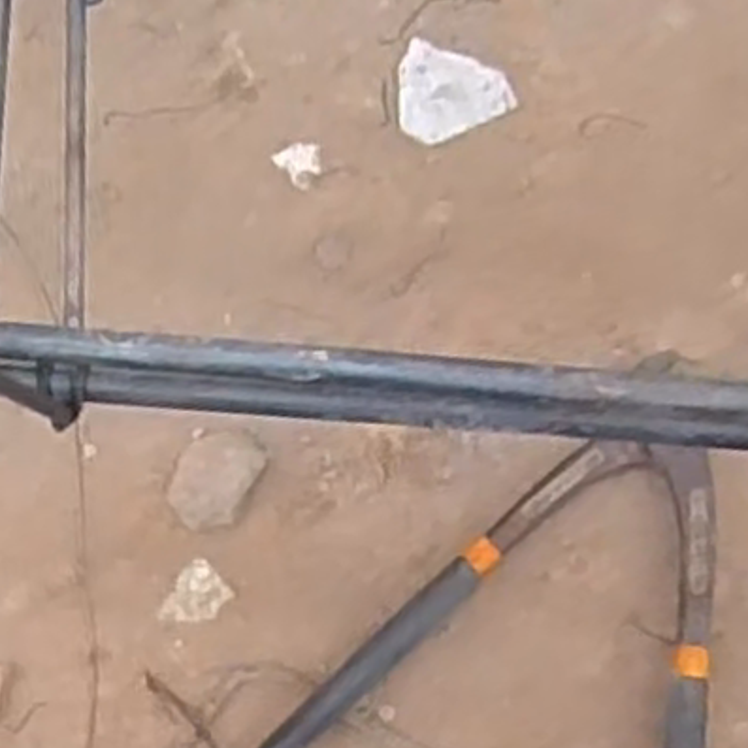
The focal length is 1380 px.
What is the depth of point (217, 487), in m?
0.514
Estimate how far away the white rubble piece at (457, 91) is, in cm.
54.3
